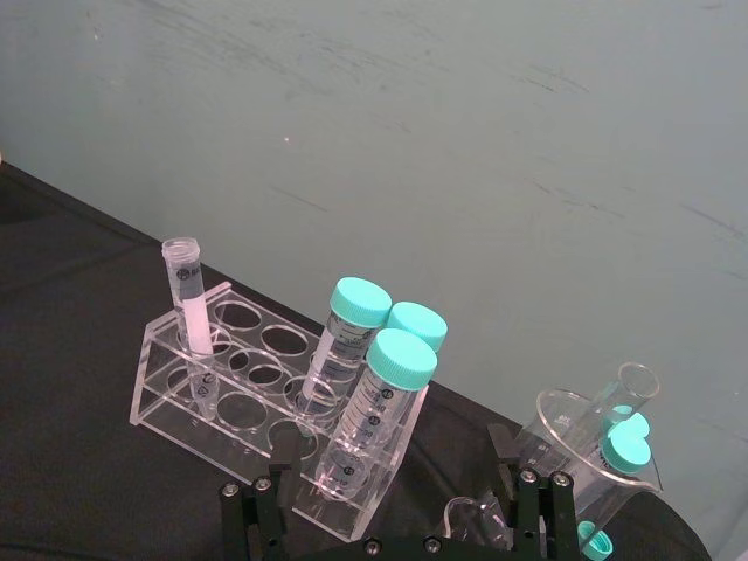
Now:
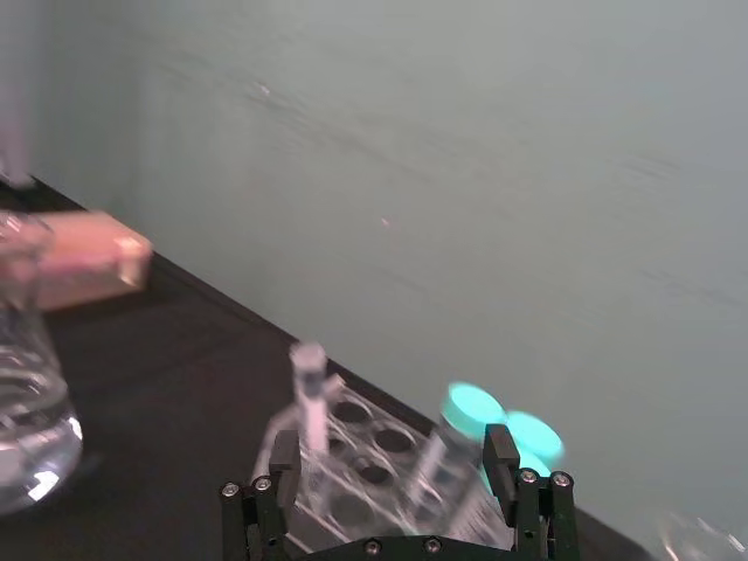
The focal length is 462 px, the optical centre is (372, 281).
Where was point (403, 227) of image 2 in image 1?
[306, 146]
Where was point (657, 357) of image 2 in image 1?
[545, 269]
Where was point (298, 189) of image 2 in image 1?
[189, 105]
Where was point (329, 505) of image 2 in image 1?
[219, 409]
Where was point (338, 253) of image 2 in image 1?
[238, 175]
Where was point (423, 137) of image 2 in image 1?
[323, 47]
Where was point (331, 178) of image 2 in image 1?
[225, 91]
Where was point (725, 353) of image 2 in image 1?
[601, 263]
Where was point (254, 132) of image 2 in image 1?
[132, 35]
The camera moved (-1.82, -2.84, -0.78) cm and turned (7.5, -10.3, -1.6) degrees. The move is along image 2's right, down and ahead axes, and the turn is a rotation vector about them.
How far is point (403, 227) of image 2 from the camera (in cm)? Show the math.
Match in image 1: (306, 146)
Lens distortion: small
With the camera's turn undone = (306, 146) rotated by (-7.5, 10.3, 1.6) degrees = (393, 210)
Shift in y = 210 - 227 = -17 px
Pixels from centre = 210 - 281 = -71 px
Depth = (focal length · move down - pixels from centre · move ahead) / shift = (462 · (-2.84) - (-71) · (-0.78)) / (-17) = (-1312.08 - 55.38) / (-17) = -1367.46 / (-17) = 80.4 cm
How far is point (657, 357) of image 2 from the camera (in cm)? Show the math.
Match in image 1: (545, 269)
Lens distortion: small
With the camera's turn undone = (545, 269) rotated by (-7.5, 10.3, 1.6) degrees = (649, 338)
Shift in y = 338 - 357 = -19 px
Pixels from centre = 338 - 281 = 57 px
Depth = (focal length · move down - pixels from centre · move ahead) / shift = (462 · (-2.84) - 57 · (-0.78)) / (-19) = (-1312.08 - (-44.46)) / (-19) = -1267.62 / (-19) = 66.7 cm
